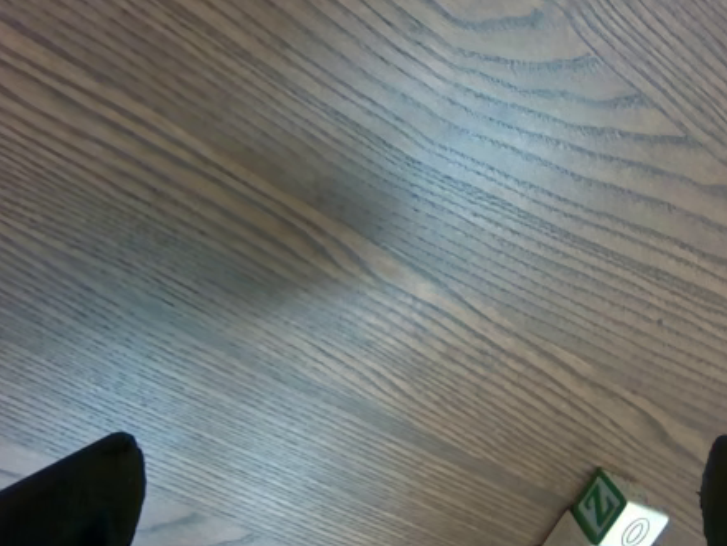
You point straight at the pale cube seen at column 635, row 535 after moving 11.8 cm right and 17.6 cm down.
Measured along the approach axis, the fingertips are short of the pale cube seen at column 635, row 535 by 12.2 cm.
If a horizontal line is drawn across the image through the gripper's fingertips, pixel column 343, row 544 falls below it.
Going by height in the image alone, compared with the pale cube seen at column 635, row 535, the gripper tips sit higher.
